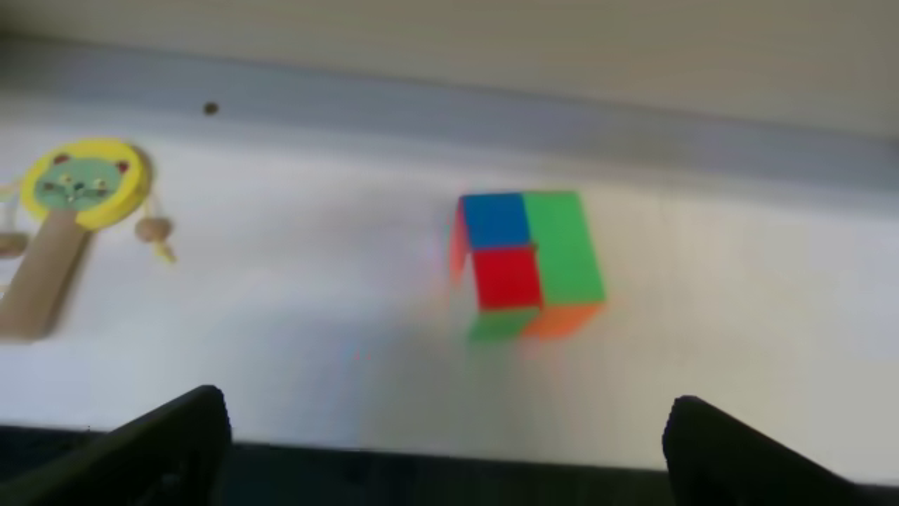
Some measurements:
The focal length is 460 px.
Operator: Estimate the straight-line distance from the gripper tips to the multicoloured cube near x=527, y=264. [cm] A rough figure will do. Tell me briefly.
Robot: My estimate: 9 cm.
Operator: Give the lateral move that would center the gripper on the yellow rattle drum near x=63, y=211. [cm] A rough figure will do. Reply in plain English.
Robot: 18 cm to the left to line up with the yellow rattle drum near x=63, y=211.
Operator: Robot, how far forward along the gripper's pointing direction is the yellow rattle drum near x=63, y=211 from your fingertips in cm? A rough figure will do. Answer in a sentence.
Robot: I'd say 12 cm.
